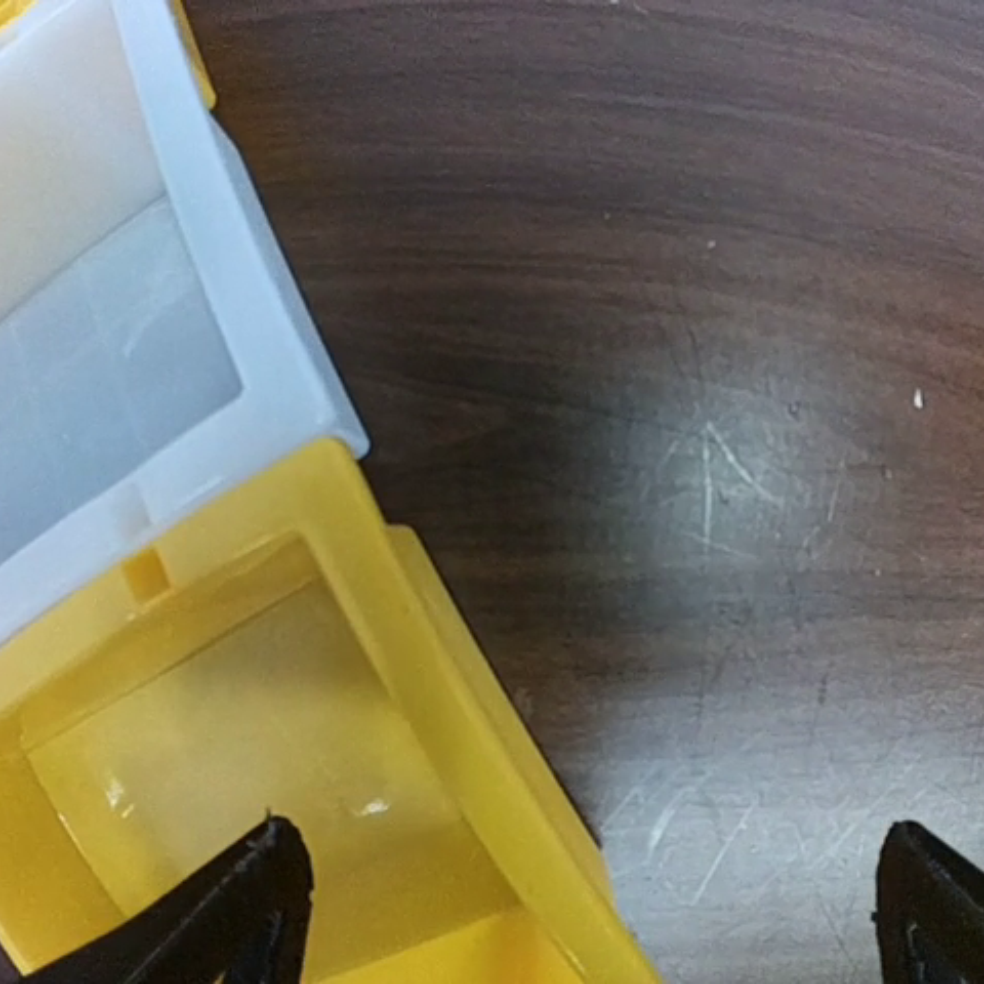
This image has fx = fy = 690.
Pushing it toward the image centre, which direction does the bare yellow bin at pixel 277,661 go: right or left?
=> Right
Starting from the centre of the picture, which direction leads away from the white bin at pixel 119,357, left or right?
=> Right
